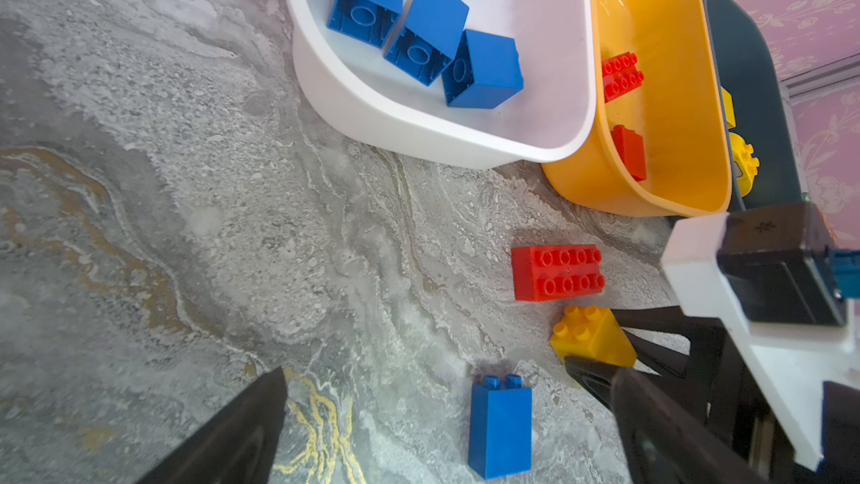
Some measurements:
> Would a leftward swipe starting at the small red lego at 555,271, as seen by the camera, head toward the small blue brick at 421,47?
yes
> Trimming a strip off just one side edge, which side, right or left, would you crop to cut out the small blue brick at 421,47 but keep the small red lego at 555,271?
left
